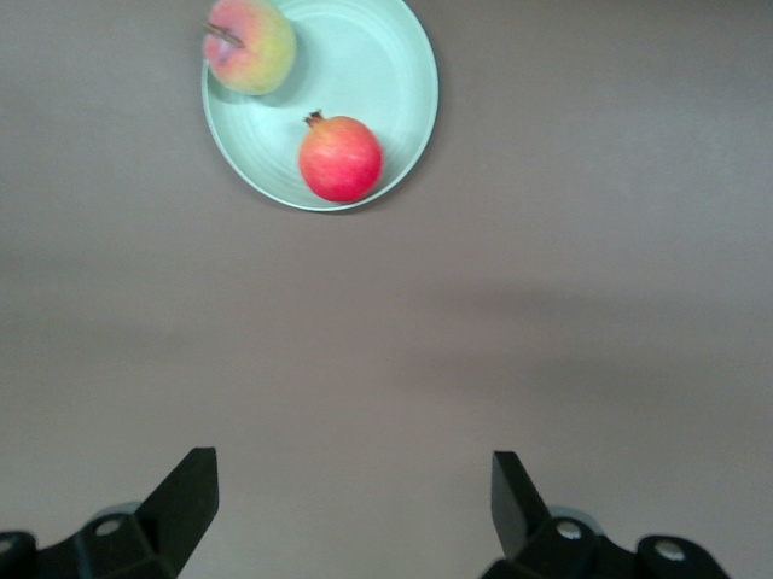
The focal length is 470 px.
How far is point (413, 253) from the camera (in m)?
0.511
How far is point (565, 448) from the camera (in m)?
0.561
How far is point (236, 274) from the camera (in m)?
0.516
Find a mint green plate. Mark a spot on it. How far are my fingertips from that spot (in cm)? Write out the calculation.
Where the fingertips would meet: pixel (358, 461), depth ≈ 16.4 cm
Mint green plate: pixel (366, 66), depth ≈ 46.8 cm
Forward = object depth - fingertip depth = 46.8 - 16.4 = 30.4 cm
Right of the fingertips ≈ -1.2 cm
Down from the fingertips ≈ -28.6 cm
Total distance = √(forward² + right² + down²) = √(30.4² + (-1.2)² + (-28.6)²) = 41.8 cm
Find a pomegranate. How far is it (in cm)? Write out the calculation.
Pixel: (339, 153)
Edges: (332, 201), (348, 117)
Apparent size = √((348 - 332)² + (201 - 117)²) = 86 px
Real size ≈ 7.9 cm
Distance = focal length × real size / apparent size = 470 × 7.9 / 86 = 43.2 cm
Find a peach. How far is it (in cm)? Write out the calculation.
Pixel: (250, 36)
Edges: (203, 47), (295, 47)
Apparent size = 295 - 203 = 92 px
Real size ≈ 8.0 cm
Distance = focal length × real size / apparent size = 470 × 8.0 / 92 = 40.9 cm
